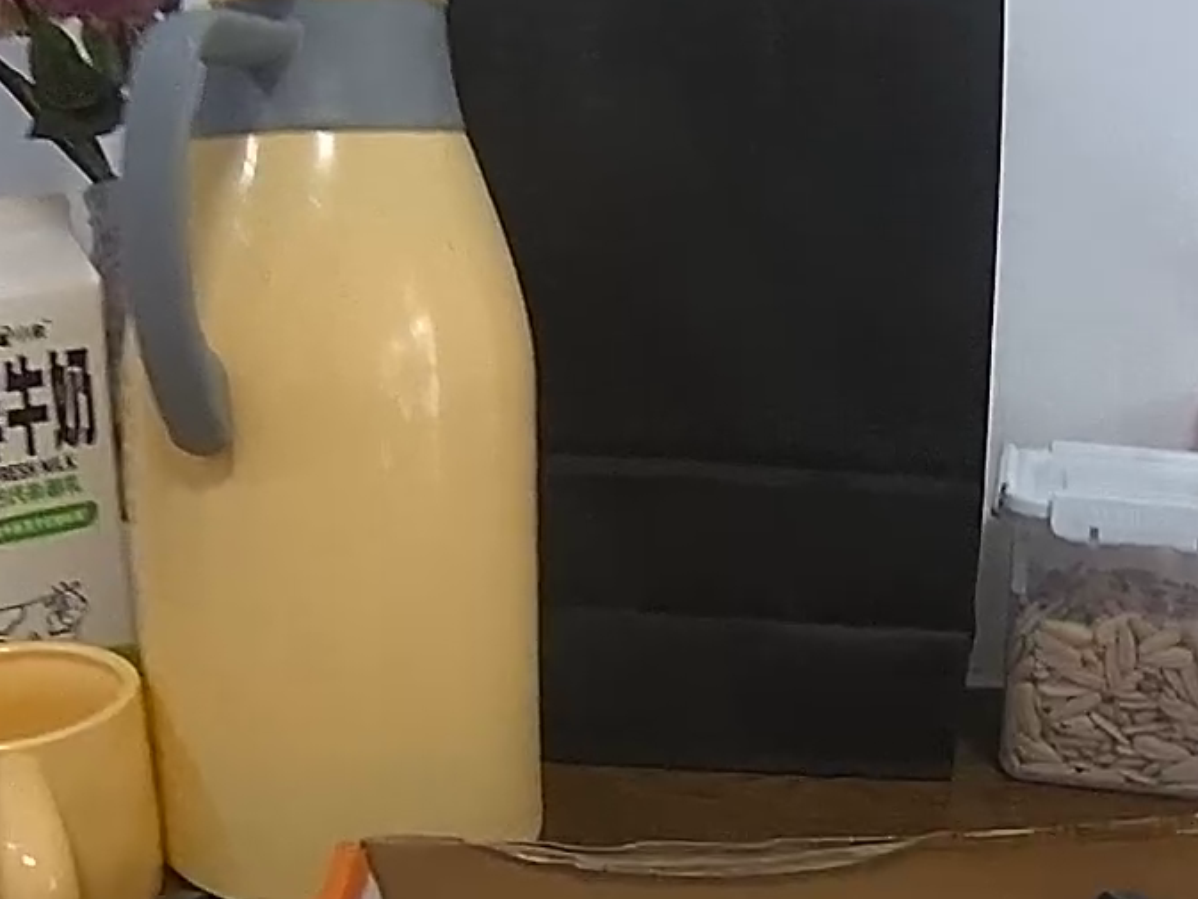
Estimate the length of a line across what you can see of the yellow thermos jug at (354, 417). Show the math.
Real size ≈ 13.2 cm
Endpoints: (124, 423), (533, 413)
Size in pixels = √((533 − 124)² + (423 − 413)²) = 409 px
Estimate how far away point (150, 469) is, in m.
0.393
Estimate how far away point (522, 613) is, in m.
0.450
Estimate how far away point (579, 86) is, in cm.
49.8
